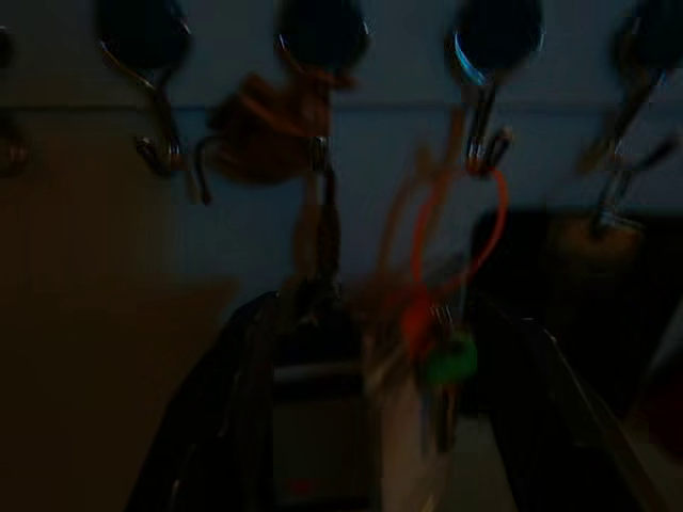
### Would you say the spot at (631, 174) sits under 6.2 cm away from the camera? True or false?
false

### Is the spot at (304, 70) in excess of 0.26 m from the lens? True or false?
false

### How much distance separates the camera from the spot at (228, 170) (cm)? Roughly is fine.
The spot at (228, 170) sits about 12 cm away.

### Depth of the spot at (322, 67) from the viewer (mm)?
It's 104 mm away.

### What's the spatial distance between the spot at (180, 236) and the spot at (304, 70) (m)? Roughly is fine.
It's about 0.06 m.

